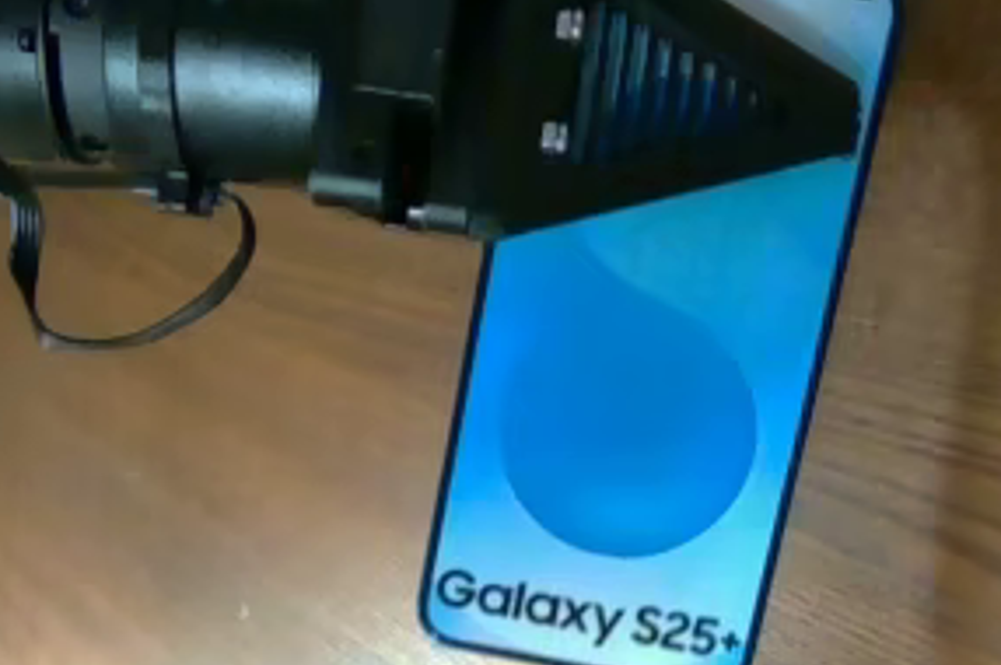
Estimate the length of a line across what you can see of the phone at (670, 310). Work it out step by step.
Physical size ~ 7.4 cm
Edges: (483, 267), (824, 346)
Apparent size = sqrt((824 - 483)**2 + (346 - 267)**2) = 350 px
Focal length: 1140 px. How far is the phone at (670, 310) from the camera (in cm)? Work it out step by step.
Distance from the camera = focal length * physical size / apparent size = 1140 * 7.4 / 350 = 24.1 cm
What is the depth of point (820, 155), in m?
0.228
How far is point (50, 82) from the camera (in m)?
0.214
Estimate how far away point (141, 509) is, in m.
0.560
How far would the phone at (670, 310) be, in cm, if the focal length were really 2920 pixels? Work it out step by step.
Distance from the camera = focal length * physical size / apparent size = 2920 * 7.4 / 350 = 61.7 cm
